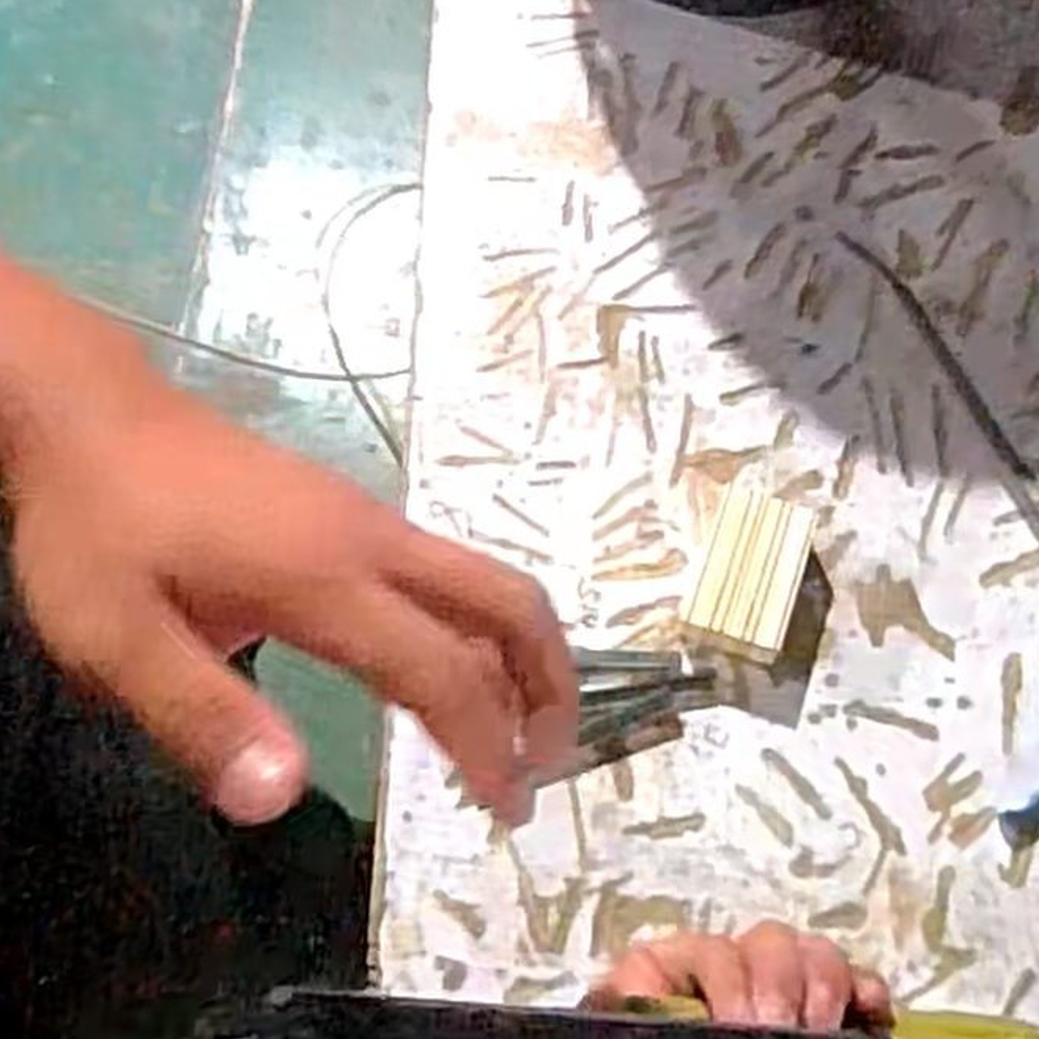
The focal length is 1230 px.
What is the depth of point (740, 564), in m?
0.664
